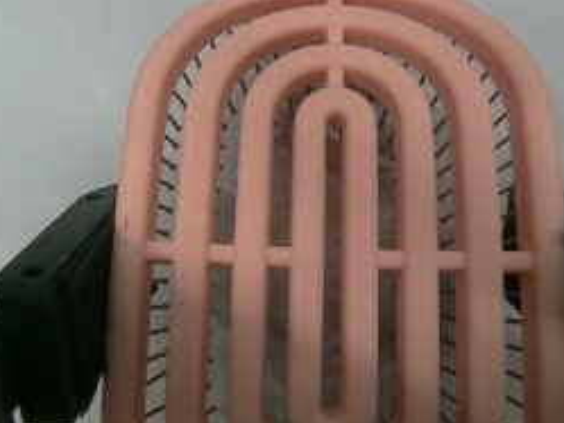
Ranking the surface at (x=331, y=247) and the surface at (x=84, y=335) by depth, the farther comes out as the surface at (x=331, y=247).
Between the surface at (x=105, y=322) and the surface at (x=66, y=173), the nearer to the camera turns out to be the surface at (x=105, y=322).
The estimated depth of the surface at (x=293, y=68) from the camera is 3.2 inches.
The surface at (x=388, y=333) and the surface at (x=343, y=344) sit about 1.4 inches from each other.
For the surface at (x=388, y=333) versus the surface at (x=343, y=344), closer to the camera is the surface at (x=343, y=344).
